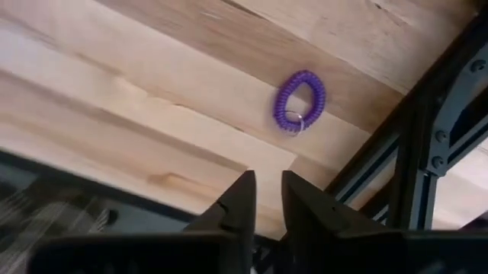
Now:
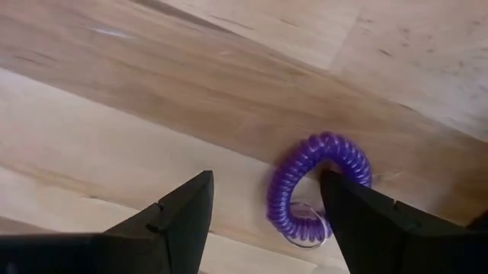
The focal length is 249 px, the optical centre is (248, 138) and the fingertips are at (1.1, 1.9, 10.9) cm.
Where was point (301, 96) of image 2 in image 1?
[294, 52]
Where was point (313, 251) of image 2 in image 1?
[294, 139]
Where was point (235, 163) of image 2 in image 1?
[259, 86]
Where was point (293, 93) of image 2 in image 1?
[290, 50]
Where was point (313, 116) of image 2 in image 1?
[299, 63]
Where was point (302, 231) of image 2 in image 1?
[291, 126]
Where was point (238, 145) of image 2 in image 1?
[261, 76]
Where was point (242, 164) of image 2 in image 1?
[262, 86]
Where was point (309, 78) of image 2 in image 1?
[298, 43]
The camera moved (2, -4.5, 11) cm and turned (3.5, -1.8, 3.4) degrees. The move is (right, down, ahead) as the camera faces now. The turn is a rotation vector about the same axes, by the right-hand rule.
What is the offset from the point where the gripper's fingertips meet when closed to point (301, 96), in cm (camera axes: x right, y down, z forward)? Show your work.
In image 1: (294, 52)
Lens distortion: small
Without the rotation = (294, 52) rotated by (-3.5, 1.8, -3.4) degrees = (296, 65)
Disparity in y = 65 − 96 = -31 px
Pixels from centre = 65 − 138 = -73 px
Depth = (focal length × move down − pixels from centre × move ahead) / disparity = (249 × (-4.5) − (-73) × 11) / (-31) = (-1120.5 − (-803)) / (-31) = -317.5 / (-31) = 10.2 cm
Right of the camera = (x − centre x) × depth / focal length = (301 − 248) × 10.2 / 249 = 2.2 cm
Down from the camera = (y − centre y) × depth / focal length = (96 − 138) × 10.2 / 249 = -1.7 cm
From the fingertips = (right, down, depth) − fingertips = (2.2, -1.7, 10.2) − (1.1, 1.9, 10.9) = (1.1, -3.6, -0.7) cm
Between the fingers? no
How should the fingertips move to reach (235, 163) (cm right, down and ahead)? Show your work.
In image 1: (259, 86)
Lens distortion: small
Without the rotation = (259, 86) rotated by (-3.5, 1.8, -3.4) degrees = (264, 101)
Disparity in y = 101 − 163 = -62 px
Pixels from centre = 101 − 138 = -37 px
Depth = (focal length × move down − pixels from centre × move ahead) / disparity = (249 × (-4.5) − (-37) × 11) / (-62) = (-1120.5 − (-407)) / (-62) = -713.5 / (-62) = 11.5 cm
Right of the camera = (x − centre x) × depth / focal length = (235 − 248) × 11.5 / 249 = -0.6 cm
Down from the camera = (y − centre y) × depth / focal length = (163 − 138) × 11.5 / 249 = 1.2 cm
From the fingertips = (right, down, depth) − fingertips = (-0.6, 1.2, 11.5) − (1.1, 1.9, 10.9) = (-1.7, -0.7, 0.6) cm
Between the fingers? maybe
